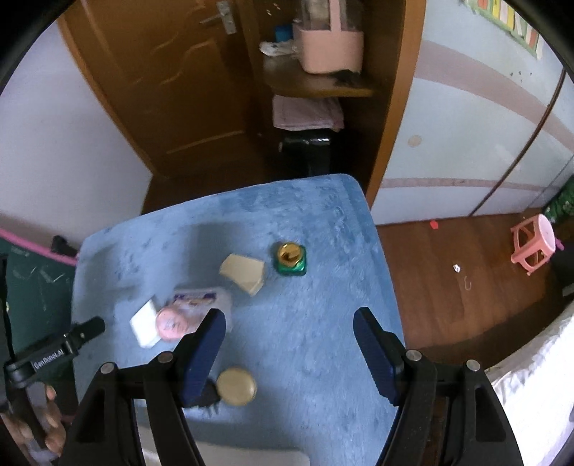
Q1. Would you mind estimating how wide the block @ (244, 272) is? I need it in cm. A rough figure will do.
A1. 4 centimetres

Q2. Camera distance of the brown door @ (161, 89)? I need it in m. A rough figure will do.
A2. 0.74 metres

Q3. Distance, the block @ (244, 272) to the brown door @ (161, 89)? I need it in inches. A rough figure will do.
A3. 44 inches

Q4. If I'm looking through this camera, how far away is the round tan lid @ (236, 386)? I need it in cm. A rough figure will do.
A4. 24 centimetres

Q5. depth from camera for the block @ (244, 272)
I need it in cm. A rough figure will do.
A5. 29 centimetres

